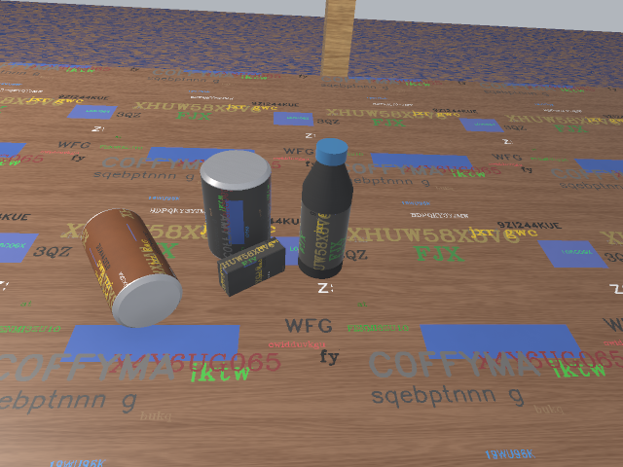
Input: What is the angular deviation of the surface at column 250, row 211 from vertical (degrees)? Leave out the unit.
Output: 0
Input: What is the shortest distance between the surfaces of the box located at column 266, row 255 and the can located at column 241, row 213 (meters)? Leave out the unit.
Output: 0.01
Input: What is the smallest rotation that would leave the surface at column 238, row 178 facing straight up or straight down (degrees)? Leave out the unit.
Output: 0
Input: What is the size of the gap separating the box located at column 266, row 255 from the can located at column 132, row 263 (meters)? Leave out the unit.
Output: 0.04
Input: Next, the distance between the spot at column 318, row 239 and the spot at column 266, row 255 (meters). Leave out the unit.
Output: 0.06
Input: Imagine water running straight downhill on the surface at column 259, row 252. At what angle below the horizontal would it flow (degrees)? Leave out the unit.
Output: 2
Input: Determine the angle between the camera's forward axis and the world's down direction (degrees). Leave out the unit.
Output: 50
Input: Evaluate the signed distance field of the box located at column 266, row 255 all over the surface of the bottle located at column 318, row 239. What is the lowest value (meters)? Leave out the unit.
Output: 0.02
